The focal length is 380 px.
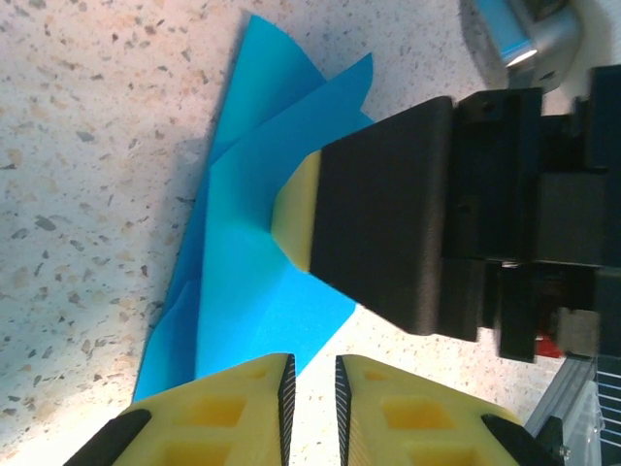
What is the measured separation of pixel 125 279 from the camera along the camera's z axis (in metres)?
0.113

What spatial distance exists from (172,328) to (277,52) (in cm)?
11.1

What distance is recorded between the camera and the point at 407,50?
21.7 cm

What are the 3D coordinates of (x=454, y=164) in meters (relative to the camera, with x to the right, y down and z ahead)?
(0.037, -0.017, 0.097)

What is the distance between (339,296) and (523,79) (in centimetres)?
11.1

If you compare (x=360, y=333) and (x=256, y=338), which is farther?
(x=360, y=333)

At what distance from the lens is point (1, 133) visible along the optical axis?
0.306 ft

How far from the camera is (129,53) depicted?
11.4cm

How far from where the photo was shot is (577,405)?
1.607 feet

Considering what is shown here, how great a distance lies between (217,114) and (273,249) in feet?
0.177

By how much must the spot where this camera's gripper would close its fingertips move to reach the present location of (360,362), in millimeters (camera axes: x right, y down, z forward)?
(10, -6, -11)

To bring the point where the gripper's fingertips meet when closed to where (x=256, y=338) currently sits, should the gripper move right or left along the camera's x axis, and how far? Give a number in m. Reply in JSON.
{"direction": "left", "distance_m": 0.022}

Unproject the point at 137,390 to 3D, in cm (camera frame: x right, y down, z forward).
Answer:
(-5.3, 4.9, 11.5)

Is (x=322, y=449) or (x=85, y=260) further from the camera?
(x=322, y=449)

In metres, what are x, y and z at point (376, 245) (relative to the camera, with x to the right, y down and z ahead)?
(0.017, 0.003, 0.097)

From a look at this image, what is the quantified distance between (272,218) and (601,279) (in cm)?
10.2

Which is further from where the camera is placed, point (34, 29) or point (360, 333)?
point (360, 333)

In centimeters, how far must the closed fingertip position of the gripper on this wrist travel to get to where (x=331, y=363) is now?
8.6

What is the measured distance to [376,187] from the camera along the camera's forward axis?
0.098m

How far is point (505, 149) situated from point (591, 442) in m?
0.645

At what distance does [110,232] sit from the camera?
0.362ft

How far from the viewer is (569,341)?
8.0 cm

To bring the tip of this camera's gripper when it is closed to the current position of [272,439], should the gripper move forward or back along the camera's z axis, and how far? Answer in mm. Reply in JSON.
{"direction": "back", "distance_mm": 26}

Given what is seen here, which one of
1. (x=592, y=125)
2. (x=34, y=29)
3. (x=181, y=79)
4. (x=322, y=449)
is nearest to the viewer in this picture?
(x=592, y=125)

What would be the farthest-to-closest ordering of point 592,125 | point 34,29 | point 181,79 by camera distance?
point 181,79 → point 34,29 → point 592,125

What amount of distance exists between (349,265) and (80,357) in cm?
8.0

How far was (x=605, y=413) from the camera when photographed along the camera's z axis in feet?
1.817
